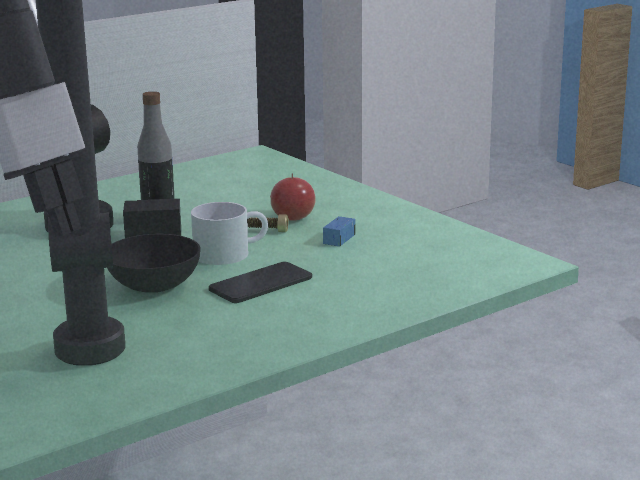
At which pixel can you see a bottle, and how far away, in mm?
(154, 153), 2120 mm

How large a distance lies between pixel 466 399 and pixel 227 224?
1184mm

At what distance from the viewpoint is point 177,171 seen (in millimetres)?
2458

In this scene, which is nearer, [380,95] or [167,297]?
[167,297]

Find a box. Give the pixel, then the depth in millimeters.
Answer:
(152, 217), 2065 millimeters

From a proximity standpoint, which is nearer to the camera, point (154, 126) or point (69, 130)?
point (69, 130)

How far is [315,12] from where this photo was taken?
5196 millimetres

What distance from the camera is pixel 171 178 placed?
2157 mm

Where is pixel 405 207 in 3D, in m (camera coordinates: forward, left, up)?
(2.238, -0.156, 0.059)

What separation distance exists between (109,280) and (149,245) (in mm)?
86

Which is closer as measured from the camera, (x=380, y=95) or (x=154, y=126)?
(x=154, y=126)

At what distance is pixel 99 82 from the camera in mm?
2382

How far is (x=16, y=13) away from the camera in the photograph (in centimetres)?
108.6

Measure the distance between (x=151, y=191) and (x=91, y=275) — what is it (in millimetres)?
533

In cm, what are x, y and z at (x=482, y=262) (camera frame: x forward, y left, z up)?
(198.3, -26.3, -3.6)

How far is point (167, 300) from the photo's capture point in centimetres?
185.6

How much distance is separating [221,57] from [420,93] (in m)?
1.553

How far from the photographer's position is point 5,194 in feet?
7.634

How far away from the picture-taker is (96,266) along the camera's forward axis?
5.339 feet
